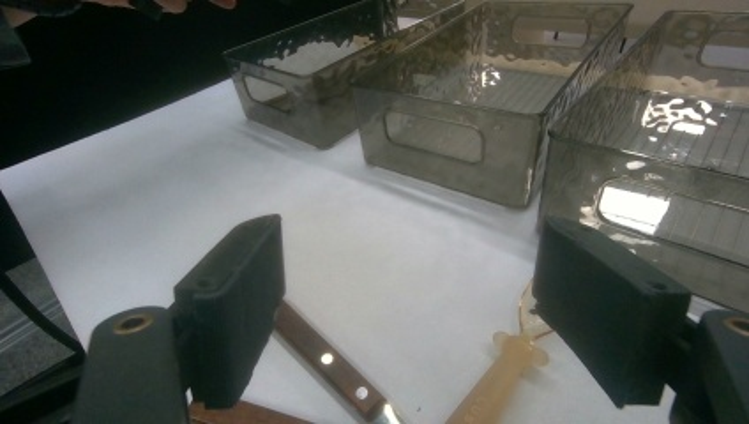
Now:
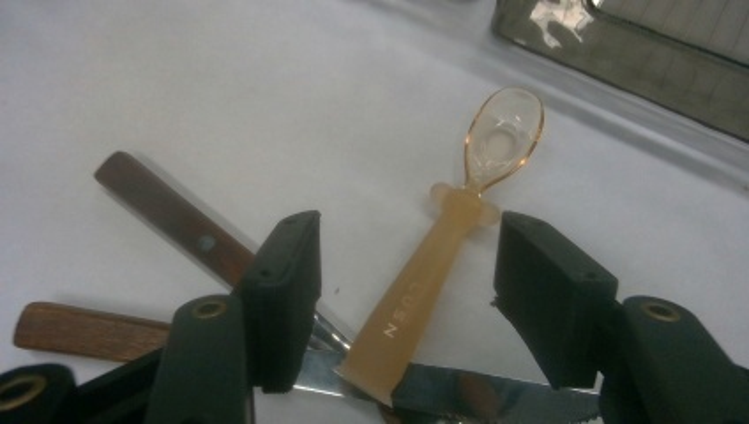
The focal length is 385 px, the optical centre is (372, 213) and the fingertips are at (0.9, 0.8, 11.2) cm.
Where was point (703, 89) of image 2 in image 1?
[712, 278]
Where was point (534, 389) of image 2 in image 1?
out of view
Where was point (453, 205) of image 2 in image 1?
[509, 348]
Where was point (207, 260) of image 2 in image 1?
[324, 373]
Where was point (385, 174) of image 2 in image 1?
[458, 323]
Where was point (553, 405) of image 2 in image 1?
out of view
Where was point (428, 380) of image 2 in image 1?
out of view
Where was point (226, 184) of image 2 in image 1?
[342, 323]
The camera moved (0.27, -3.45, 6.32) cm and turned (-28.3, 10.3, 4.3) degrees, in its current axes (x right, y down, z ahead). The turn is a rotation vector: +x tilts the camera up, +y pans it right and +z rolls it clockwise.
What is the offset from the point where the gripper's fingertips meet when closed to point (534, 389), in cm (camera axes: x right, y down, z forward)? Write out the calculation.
Match in image 1: out of view, so can't triangulate
Depth by eye ≈ 12.4 cm
Right of the camera = (x - centre x) * depth / focal length = (534 - 372) * 12.4 / 385 = 5.2 cm
Down from the camera = (y - centre y) * depth / focal length = (389 - 213) * 12.4 / 385 = 5.7 cm
Offset = (right, down, depth) - fingertips = (5.2, 5.7, 12.4) - (0.9, 0.8, 11.2) = (4.3, 4.9, 1.2) cm
Between the fingers? no
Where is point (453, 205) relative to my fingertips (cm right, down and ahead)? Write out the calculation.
Match in image 1: (509, 348)
Lens distortion: small
With the camera's turn undone = (509, 348) rotated by (28.3, -10.3, -4.3) degrees = (432, 143)
Parallax in y = 143 - 205 = -62 px
Pixels from centre = 143 - 213 = -70 px
Depth = (focal length * move down - pixels from centre * move ahead) / parallax = (385 * (-3.45) - (-70) * 6.32) / (-62) = (-1328.25 - (-442.4)) / (-62) = -885.85 / (-62) = 14.3 cm
Right of the camera = (x - centre x) * depth / focal length = (453 - 372) * 14.3 / 385 = 3.0 cm
Down from the camera = (y - centre y) * depth / focal length = (205 - 213) * 14.3 / 385 = -0.3 cm
Offset = (right, down, depth) - fingertips = (3.0, -0.3, 14.3) - (0.9, 0.8, 11.2) = (2.1, -1.1, 3.1) cm
Between the fingers? no
